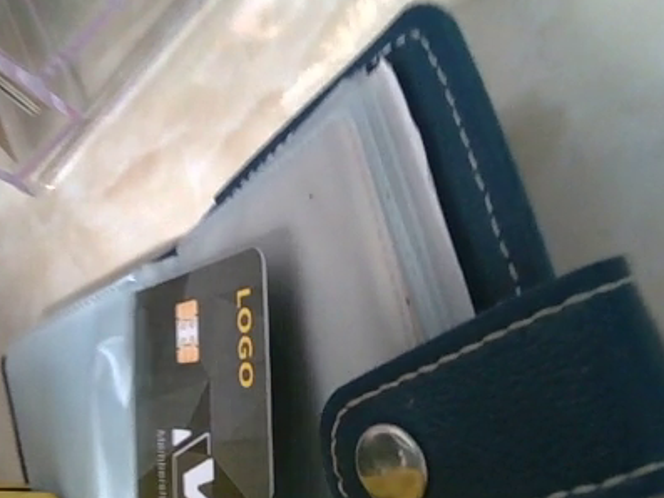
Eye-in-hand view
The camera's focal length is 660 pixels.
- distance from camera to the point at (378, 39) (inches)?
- Its depth is about 3.7 inches.
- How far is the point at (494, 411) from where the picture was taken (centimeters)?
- 7.1 centimeters.
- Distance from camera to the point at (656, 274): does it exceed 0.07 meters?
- yes
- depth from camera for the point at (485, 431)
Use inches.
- Looks like 2.8 inches.
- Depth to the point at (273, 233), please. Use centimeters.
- Approximately 10.5 centimeters.
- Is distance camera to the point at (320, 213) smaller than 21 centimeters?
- yes
